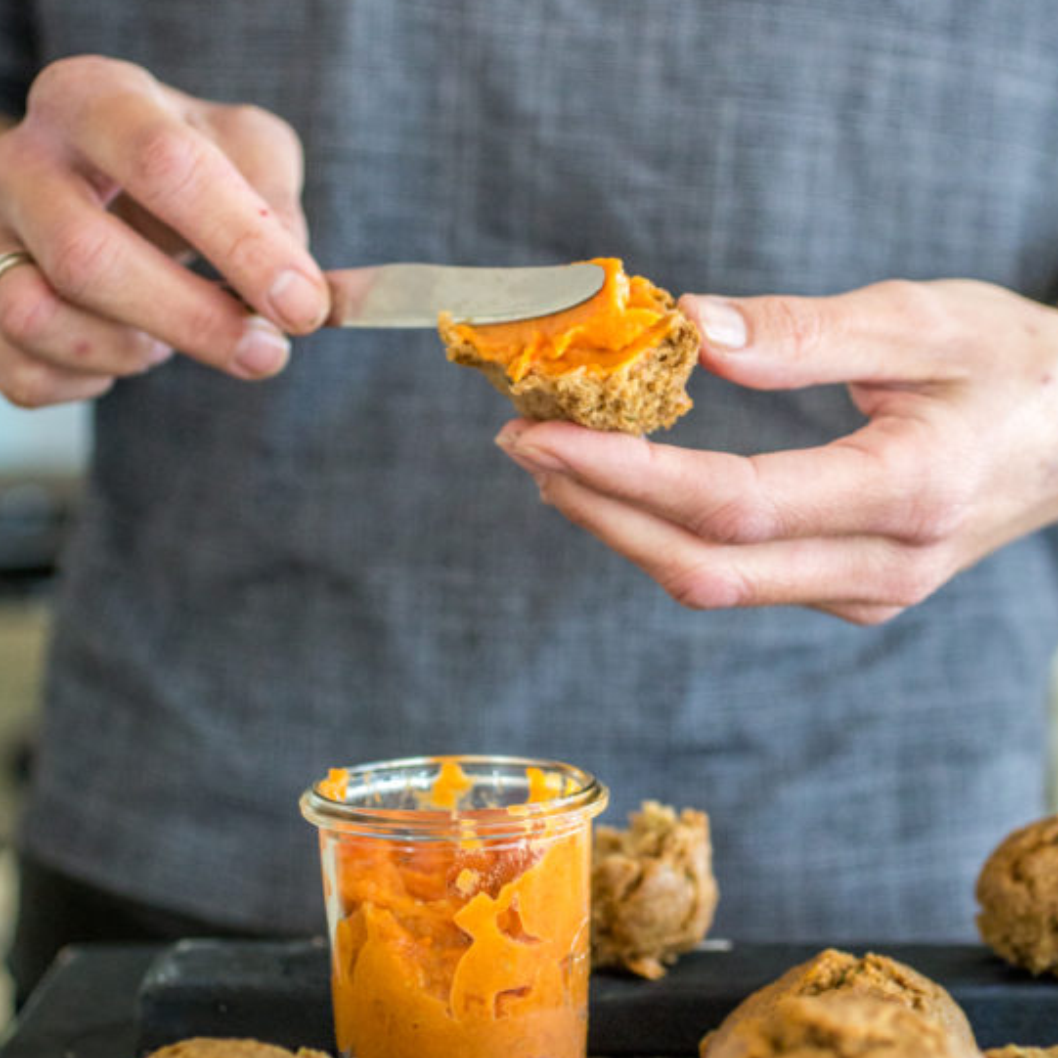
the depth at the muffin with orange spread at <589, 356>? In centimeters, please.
~75.6 centimeters

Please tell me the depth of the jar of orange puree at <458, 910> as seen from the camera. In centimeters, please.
~69.5 centimeters

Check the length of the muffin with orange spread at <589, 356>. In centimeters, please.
~6.5 centimeters

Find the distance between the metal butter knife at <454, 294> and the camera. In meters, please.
~0.769 meters

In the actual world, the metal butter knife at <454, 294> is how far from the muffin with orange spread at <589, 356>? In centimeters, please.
~4.2 centimeters

